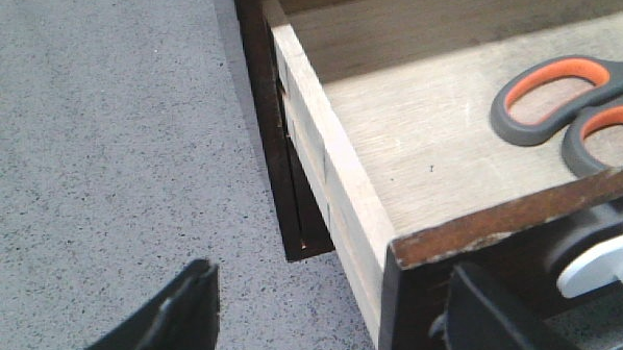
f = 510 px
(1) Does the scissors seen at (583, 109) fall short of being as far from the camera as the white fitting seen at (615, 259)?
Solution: no
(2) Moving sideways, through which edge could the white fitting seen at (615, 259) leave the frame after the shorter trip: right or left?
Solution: right
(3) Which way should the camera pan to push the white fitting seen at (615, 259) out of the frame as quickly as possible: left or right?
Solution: left
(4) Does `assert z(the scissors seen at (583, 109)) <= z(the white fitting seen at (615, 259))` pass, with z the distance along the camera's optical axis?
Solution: no
